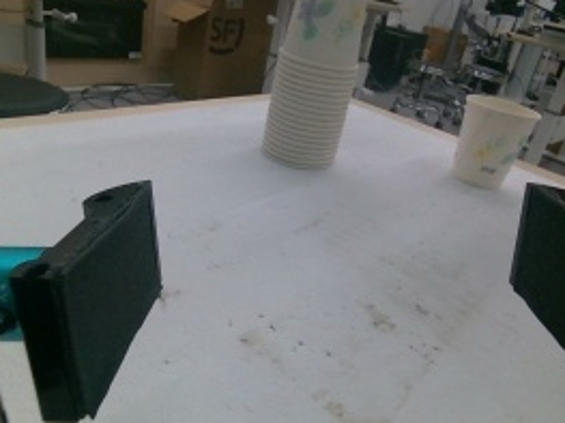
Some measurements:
### In this picture, how far from the camera is point (400, 321)? A rough figure will do.
256 millimeters

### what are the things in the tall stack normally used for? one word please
drinking

### how far between point (106, 54) and the lone cup seen at (493, 140)
A rough figure will do.
2711 millimeters

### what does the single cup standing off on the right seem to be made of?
it looks like it's made of paper.

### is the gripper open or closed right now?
the gripper is open, with a wide gap between its jaws.

### Range to the lone cup seen at (493, 140)? A rough figure will do.
445 millimeters

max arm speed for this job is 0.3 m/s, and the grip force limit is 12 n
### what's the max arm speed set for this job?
0.3 m/s

